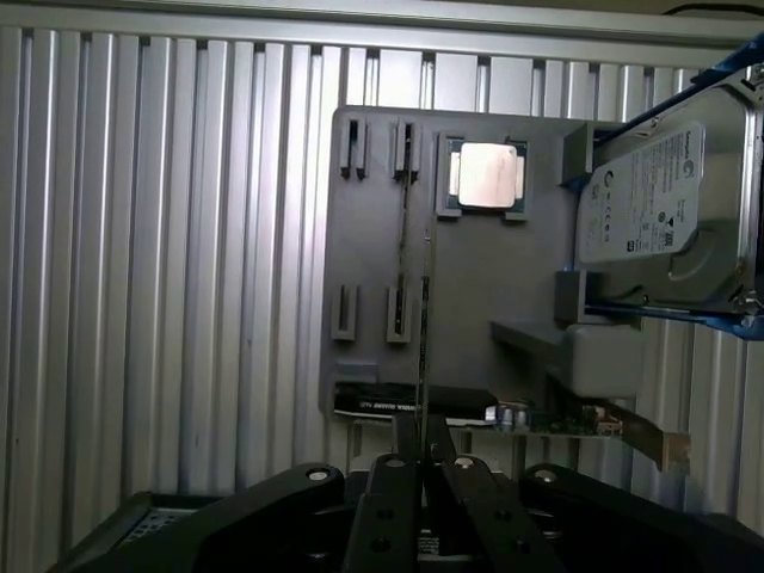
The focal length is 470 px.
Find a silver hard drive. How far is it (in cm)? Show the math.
Location: (670, 227)
Endpoints: (668, 307), (670, 108)
Apparent size = √((670 − 668)² + (307 − 108)²) = 199 px
Physical size ≈ 9.8 cm
Distance from the camera = focal length × physical size / apparent size = 470 × 9.8 / 199 = 23.1 cm
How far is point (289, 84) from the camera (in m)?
0.328
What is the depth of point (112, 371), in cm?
32.7
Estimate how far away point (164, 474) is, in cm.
32.9
